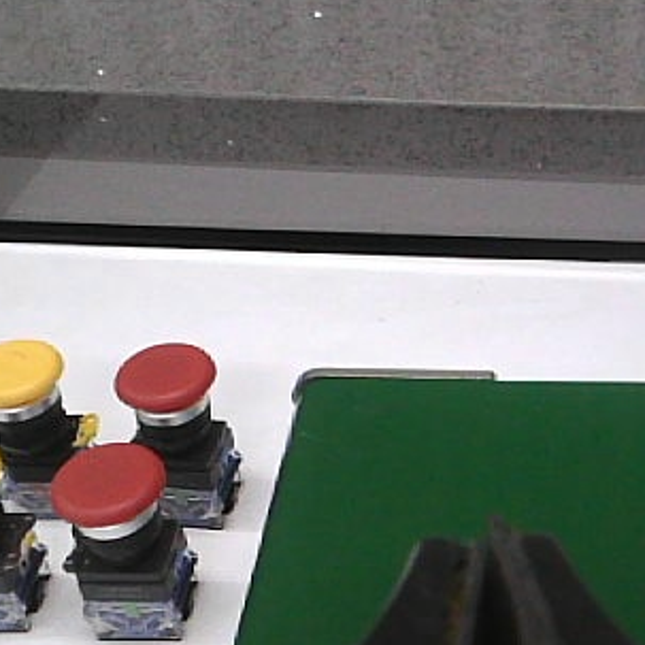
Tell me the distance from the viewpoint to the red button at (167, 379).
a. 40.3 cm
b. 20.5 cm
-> a
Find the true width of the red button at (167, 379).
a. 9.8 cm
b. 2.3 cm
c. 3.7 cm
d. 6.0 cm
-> c
